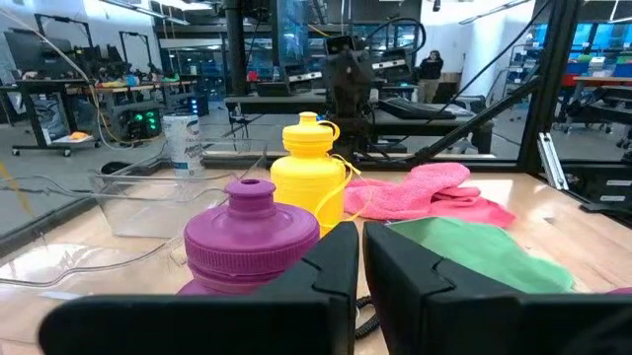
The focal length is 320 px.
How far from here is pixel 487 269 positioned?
30.6cm

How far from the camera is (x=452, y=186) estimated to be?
48.4 cm

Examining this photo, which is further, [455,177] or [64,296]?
[455,177]

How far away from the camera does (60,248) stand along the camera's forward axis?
1.213 feet

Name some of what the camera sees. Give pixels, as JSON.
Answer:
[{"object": "purple bottle", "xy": [248, 237]}]

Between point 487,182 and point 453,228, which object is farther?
point 487,182

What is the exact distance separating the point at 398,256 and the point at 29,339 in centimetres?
31.1

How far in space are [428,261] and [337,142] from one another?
2.024ft

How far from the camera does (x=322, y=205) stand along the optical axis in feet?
1.076

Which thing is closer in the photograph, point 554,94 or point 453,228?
point 453,228

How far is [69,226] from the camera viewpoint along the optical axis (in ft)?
1.383

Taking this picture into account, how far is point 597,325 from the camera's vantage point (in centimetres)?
3.3

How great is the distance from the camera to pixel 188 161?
23.88 inches

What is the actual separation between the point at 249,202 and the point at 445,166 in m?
0.439

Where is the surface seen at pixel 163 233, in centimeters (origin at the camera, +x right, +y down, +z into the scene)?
(-19.6, 6.6, 40.2)

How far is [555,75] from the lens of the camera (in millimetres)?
599

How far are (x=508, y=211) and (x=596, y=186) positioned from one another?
32.2 cm

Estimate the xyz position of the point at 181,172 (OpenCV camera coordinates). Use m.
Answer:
(-0.262, -0.018, 0.610)
